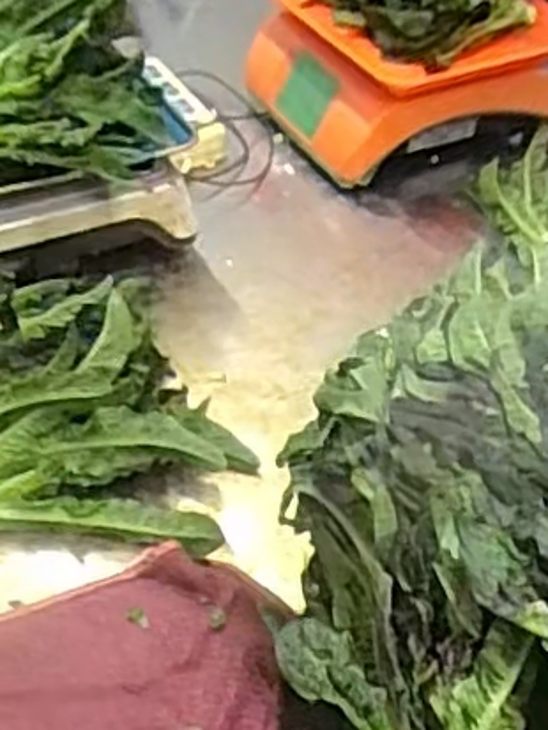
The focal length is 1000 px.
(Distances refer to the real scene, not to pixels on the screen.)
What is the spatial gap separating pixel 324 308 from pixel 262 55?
380 mm

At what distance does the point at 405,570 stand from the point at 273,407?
1.231 ft

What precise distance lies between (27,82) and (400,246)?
1.174 ft

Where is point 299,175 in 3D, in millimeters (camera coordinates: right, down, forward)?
(24, -186, 1077)

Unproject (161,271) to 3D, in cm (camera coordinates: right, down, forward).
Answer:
(-10.2, -8.0, 92.5)

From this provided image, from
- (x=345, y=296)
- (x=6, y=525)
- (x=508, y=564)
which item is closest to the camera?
(x=508, y=564)

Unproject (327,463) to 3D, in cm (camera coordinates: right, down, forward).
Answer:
(2.8, 5.2, 51.7)

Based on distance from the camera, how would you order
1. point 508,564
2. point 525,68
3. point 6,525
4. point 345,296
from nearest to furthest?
point 508,564, point 6,525, point 345,296, point 525,68

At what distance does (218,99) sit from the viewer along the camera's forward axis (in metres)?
1.16

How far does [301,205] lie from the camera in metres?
1.04

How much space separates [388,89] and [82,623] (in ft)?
1.95

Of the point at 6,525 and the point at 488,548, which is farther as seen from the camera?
the point at 6,525

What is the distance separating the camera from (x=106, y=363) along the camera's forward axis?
2.323 ft

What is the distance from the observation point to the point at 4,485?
689 mm

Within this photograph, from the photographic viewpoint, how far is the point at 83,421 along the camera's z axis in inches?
27.87

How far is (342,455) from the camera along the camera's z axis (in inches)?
20.02

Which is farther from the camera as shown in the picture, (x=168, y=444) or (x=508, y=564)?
(x=168, y=444)

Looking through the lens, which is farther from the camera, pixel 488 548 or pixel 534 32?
pixel 534 32

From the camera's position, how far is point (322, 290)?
36.07 inches

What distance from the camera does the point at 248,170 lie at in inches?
42.13

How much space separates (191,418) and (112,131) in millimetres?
272

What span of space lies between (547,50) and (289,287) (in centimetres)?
33.4

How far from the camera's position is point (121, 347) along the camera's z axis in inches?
28.45
